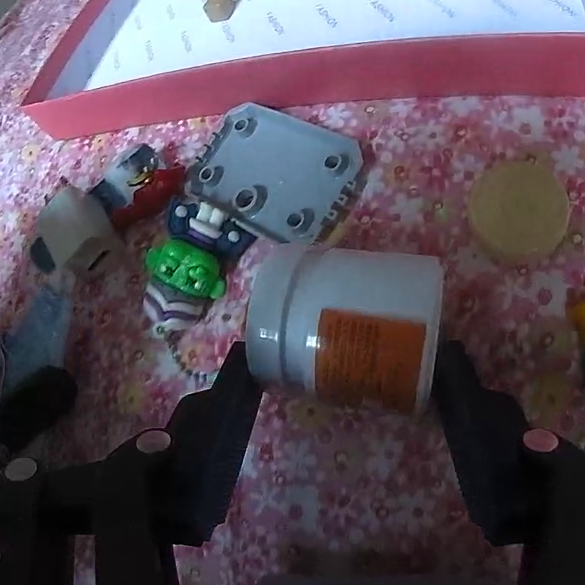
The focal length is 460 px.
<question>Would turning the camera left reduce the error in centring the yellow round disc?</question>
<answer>No.</answer>
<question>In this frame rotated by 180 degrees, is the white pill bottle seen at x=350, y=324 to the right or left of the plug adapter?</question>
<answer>Left.</answer>
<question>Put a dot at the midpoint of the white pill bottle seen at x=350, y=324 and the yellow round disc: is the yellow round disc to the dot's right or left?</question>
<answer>Right.</answer>
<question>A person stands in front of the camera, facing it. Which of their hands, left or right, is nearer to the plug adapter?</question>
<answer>Right.</answer>
